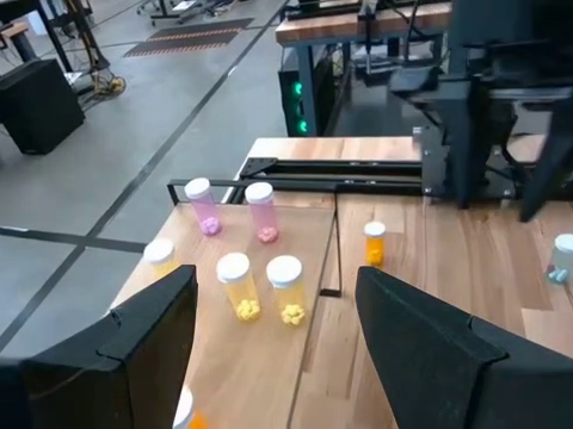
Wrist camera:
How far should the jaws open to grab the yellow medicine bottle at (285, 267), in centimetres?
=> Roughly 2.2 centimetres.
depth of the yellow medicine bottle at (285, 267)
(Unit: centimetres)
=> I'd estimate 29.0 centimetres.
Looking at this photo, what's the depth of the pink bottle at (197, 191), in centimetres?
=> 39.7 centimetres, roughly.
